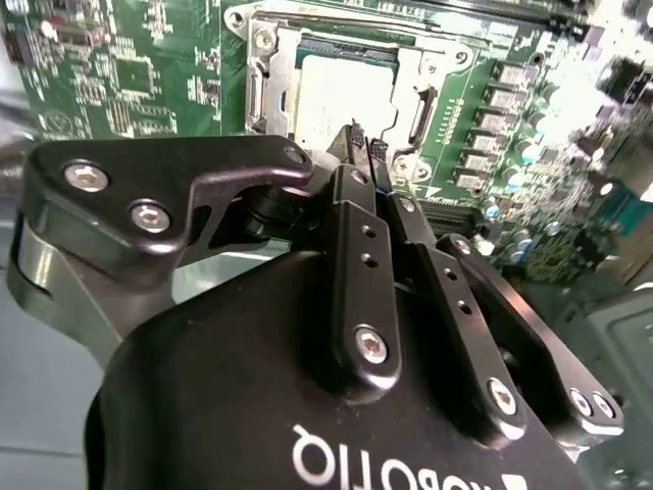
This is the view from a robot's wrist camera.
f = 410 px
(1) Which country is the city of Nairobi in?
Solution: Kenya
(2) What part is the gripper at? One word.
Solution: Socket
(3) The cpu at pixel (342, 86): more than 10 centimeters from the lens or not? (Y/N)
Solution: Y
(4) Estimate how far from the lens the surface at (639, 354) is. Give it in centimetres. Tell me briefly.
Solution: Looks like 17.4 centimeters.
(5) What depth would a depth sensor at the camera report for the surface at (196, 231) in centimetres? Tell me briefly.
Solution: That's 10.0 centimeters.
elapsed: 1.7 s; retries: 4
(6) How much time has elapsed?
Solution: 1.7 s
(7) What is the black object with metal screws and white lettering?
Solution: It is a robotic gripper made by Robotiq.
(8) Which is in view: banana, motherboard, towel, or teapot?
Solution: Motherboard
(9) distance from camera to the surface at (623, 93) in centimetres? Tell me briefly.
Solution: 16.8 centimeters, roughly.
